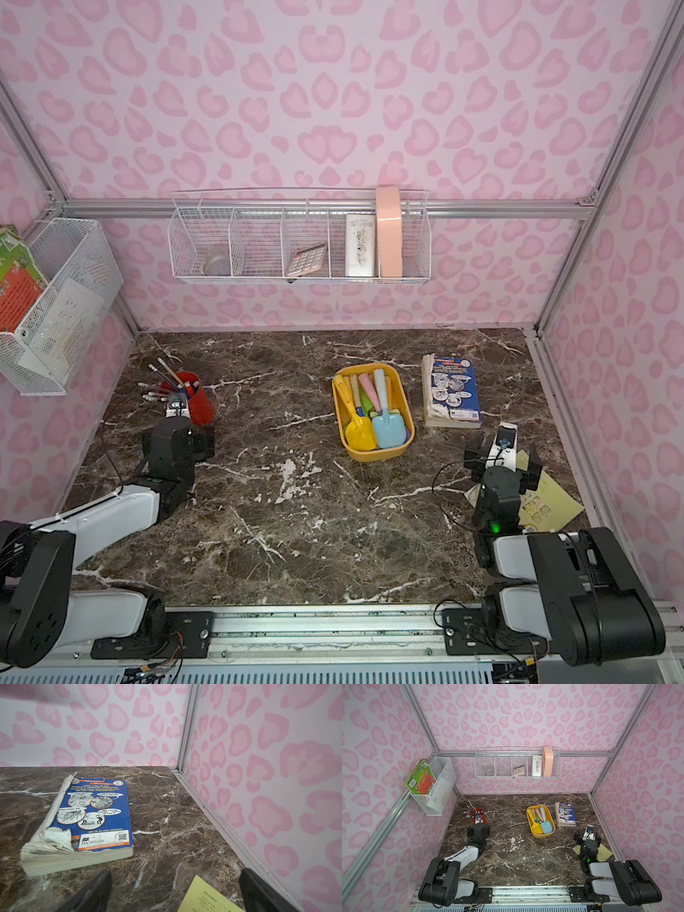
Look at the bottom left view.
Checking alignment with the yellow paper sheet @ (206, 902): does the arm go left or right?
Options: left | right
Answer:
right
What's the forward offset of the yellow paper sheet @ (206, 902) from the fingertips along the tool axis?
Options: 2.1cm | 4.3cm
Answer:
4.3cm
